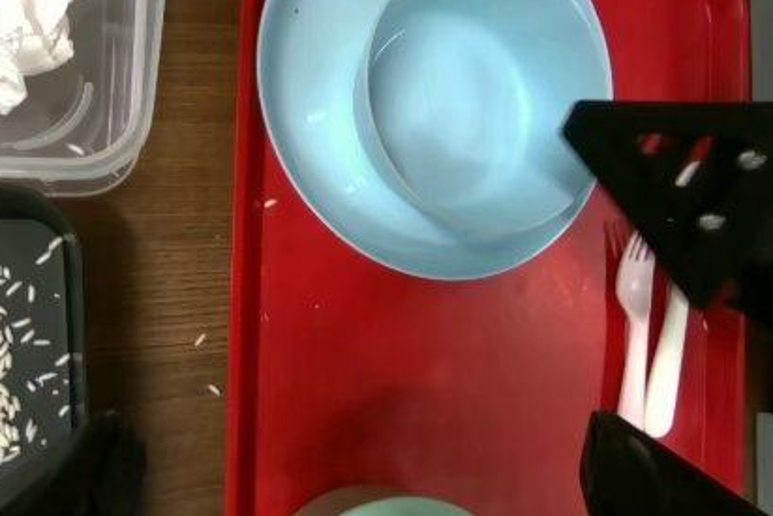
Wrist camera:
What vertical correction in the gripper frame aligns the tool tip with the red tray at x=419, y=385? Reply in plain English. In the gripper frame, the vertical correction needed to align with the red tray at x=419, y=385 is 5.0 inches down.
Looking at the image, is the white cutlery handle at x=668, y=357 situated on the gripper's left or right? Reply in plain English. From what I can see, right.
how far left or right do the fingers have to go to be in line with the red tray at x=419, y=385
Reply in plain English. Roughly 1.1 inches right for the red tray.
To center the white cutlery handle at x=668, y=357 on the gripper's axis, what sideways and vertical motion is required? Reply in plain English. The gripper should go 6.8 inches right and 5.6 inches down.
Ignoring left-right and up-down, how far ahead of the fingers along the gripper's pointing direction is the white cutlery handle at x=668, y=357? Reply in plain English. The white cutlery handle at x=668, y=357 is 8.0 inches ahead.
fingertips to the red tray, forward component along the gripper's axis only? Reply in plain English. 6.4 inches or so.
